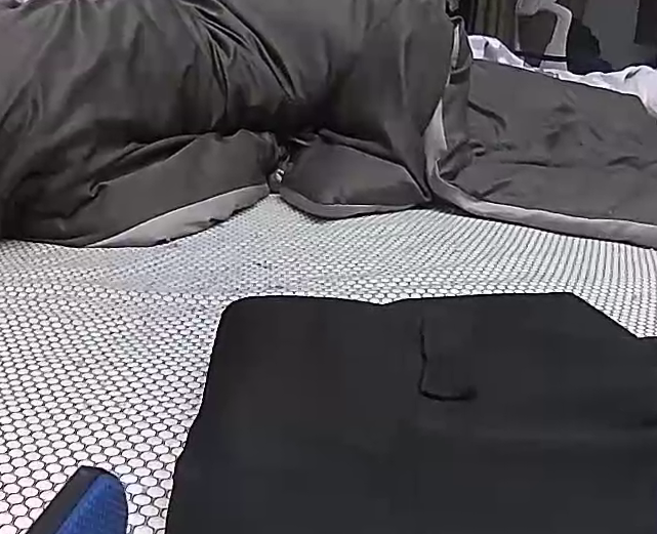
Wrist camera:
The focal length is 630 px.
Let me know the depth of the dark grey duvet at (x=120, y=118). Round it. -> The depth is 76 centimetres.
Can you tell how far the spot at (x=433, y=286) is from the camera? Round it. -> Depth: 61 centimetres.
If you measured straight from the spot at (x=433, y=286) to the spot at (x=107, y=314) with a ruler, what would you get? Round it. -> The distance is about 30 centimetres.
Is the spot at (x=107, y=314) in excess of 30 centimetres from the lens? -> yes
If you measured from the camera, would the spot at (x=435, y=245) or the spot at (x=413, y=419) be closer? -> The spot at (x=413, y=419) is closer.
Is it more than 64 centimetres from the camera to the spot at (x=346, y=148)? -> yes
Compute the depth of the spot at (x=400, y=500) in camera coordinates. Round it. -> Roughly 26 centimetres from the viewpoint.
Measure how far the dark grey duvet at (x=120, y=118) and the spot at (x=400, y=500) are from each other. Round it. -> They're about 64 centimetres apart.
